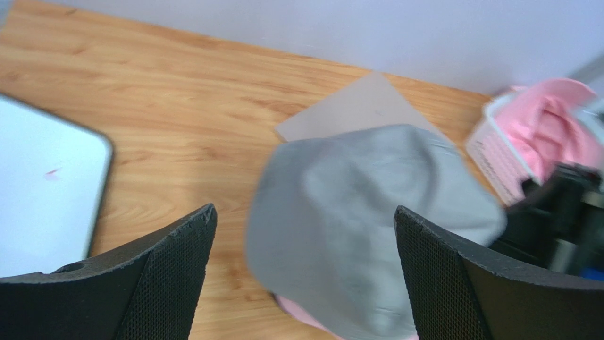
The estimated depth of the point at column 463, row 86 from the camera is 756 mm.
The flat tan sheet @ column 348, row 114 and the point at column 77, row 48 are 446 mm apart.
The camera is separated from the point at column 93, row 74 by 443 mm.
The flat tan sheet @ column 348, row 114 sits 581 mm from the camera.
The z-distance from the camera to the point at column 92, row 165 is 365 mm.
The point at column 77, row 48 is at a depth of 452 mm.
The depth of the point at column 138, row 85 is 460 mm.
